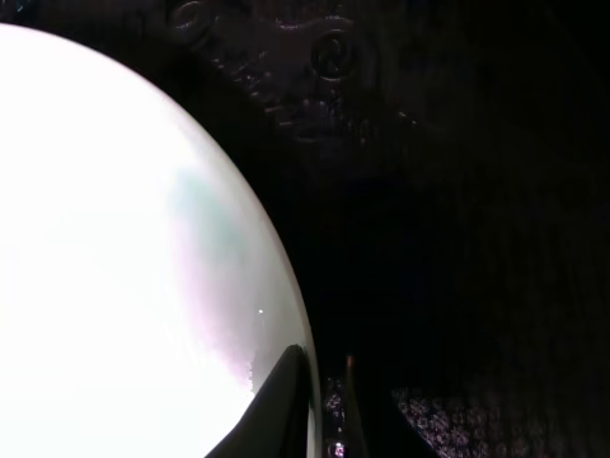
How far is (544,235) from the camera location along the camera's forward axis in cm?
9.8

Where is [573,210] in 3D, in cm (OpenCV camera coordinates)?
(6.5, -0.4, 9.6)

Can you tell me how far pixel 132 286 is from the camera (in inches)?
4.32

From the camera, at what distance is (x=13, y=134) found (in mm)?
111

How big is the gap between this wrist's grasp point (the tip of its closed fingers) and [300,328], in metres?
0.01

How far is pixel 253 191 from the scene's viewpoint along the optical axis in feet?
0.35

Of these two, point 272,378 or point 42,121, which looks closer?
point 272,378

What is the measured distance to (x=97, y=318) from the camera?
113 mm

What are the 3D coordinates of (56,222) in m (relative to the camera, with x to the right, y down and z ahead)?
(-0.067, -0.002, 0.113)

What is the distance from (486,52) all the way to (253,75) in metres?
0.06

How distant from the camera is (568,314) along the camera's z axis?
98 millimetres

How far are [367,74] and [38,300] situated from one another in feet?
0.35

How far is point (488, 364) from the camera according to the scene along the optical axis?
0.335ft

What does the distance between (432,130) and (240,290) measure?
6.2 cm

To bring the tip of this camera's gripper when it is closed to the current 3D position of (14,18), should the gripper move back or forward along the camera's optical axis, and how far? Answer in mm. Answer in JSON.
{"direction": "forward", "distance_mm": 22}

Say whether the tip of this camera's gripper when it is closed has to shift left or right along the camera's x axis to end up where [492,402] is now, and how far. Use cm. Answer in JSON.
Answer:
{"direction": "right", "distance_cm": 4.5}

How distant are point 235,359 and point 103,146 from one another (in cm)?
6.4

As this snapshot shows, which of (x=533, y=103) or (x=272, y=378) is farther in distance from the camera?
(x=533, y=103)

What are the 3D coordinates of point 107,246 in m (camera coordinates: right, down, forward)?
(-0.052, 0.005, 0.111)

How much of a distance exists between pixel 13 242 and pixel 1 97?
0.04 metres

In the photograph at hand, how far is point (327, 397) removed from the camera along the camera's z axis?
4.21 inches

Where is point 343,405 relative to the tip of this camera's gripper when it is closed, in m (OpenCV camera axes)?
(0.008, 0.011, 0.011)

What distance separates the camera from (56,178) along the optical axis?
111mm

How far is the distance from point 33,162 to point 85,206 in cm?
1.9
